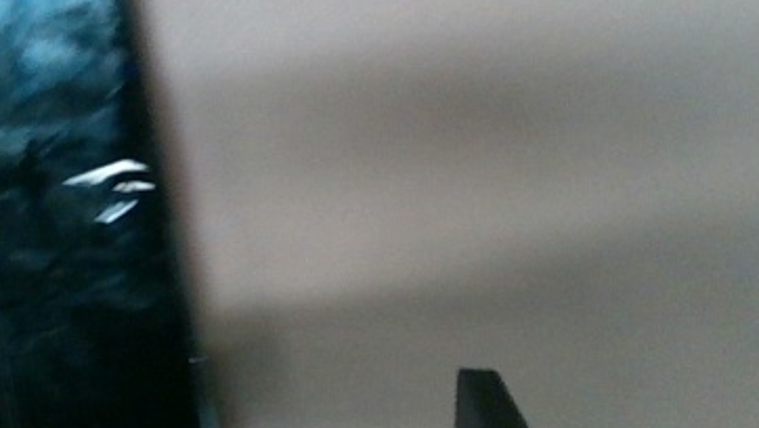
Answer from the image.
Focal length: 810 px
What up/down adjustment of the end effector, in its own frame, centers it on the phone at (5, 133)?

up: 4.7 cm

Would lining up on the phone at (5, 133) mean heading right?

no

